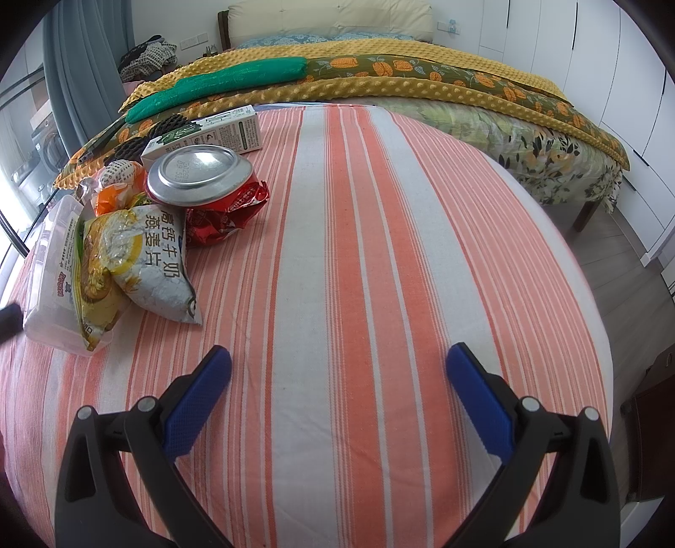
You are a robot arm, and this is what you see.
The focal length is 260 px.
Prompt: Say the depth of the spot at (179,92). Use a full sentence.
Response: From the viewpoint of this photo, the spot at (179,92) is 11 in away.

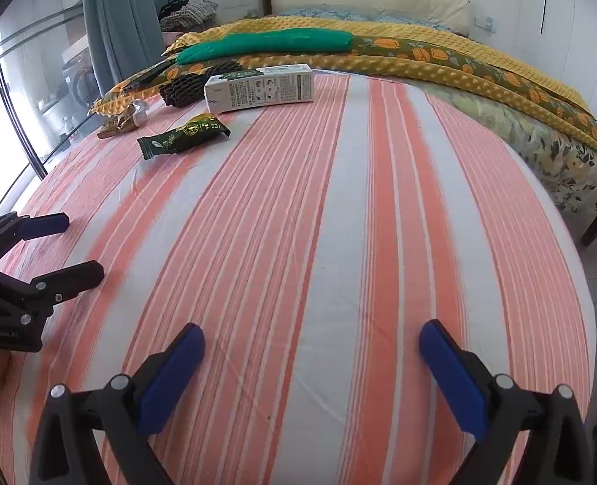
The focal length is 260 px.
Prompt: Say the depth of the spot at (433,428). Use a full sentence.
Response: From the viewpoint of this photo, the spot at (433,428) is 3 in away.

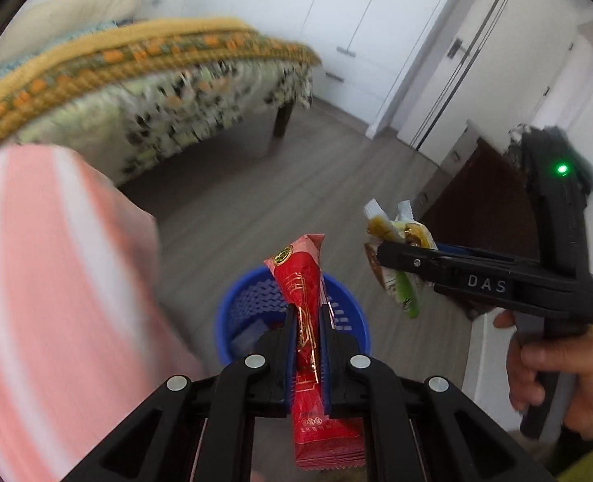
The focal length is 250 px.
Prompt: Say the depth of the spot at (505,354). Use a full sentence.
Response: From the viewpoint of this photo, the spot at (505,354) is 22 in away.

